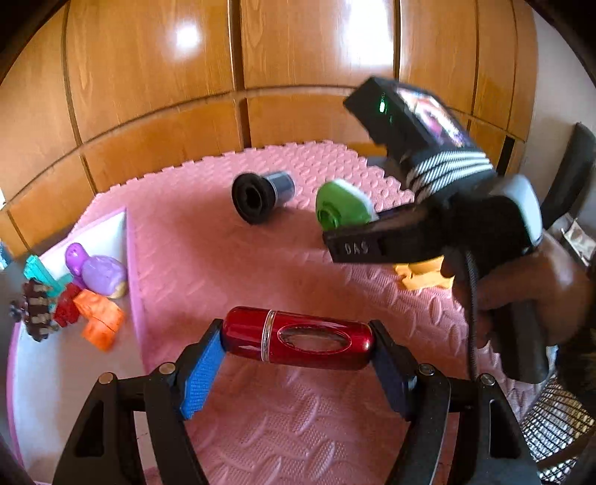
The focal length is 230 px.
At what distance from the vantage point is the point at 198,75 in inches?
11.90

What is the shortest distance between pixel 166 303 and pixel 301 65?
1.603 ft

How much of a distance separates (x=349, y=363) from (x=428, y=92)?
16.6 centimetres

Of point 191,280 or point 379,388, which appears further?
point 191,280

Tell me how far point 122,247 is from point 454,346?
354 mm

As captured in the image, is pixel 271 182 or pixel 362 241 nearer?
pixel 362 241

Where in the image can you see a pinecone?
(35, 309)

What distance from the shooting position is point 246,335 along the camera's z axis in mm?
98

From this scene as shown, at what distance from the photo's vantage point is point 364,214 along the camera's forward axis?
19.1cm

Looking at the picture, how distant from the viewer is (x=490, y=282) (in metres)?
0.074

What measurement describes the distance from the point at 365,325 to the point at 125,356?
172 millimetres

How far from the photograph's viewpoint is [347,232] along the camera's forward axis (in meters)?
0.130

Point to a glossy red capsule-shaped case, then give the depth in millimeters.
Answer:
(298, 337), 98 millimeters

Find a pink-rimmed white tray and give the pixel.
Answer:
[123, 239]

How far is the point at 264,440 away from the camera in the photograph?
102 mm

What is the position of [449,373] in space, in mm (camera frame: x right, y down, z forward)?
(111, 81, 123)

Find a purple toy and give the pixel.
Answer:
[98, 272]

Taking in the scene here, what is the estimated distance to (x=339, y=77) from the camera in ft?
1.257

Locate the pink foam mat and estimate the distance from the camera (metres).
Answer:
[260, 269], 0.202 metres

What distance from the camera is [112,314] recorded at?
0.438 ft

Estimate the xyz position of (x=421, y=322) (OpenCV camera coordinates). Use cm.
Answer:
(9.8, 4.9, 15.7)

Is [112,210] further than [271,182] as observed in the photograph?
Yes
